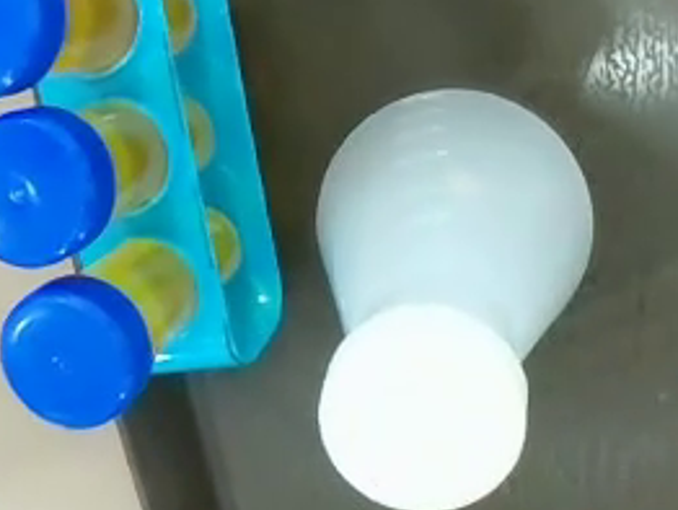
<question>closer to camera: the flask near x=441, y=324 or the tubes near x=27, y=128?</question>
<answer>the flask</answer>
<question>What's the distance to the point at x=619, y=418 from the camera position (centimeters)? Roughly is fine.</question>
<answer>31 cm</answer>
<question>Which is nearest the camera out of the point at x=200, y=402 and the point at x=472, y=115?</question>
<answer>the point at x=472, y=115</answer>
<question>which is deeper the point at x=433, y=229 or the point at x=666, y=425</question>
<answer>the point at x=666, y=425</answer>
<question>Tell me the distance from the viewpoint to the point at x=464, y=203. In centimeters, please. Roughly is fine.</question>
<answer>21 cm</answer>
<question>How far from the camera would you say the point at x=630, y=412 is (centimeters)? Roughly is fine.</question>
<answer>31 cm</answer>
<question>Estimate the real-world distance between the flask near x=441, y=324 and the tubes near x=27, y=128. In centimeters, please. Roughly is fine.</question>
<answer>10 cm</answer>
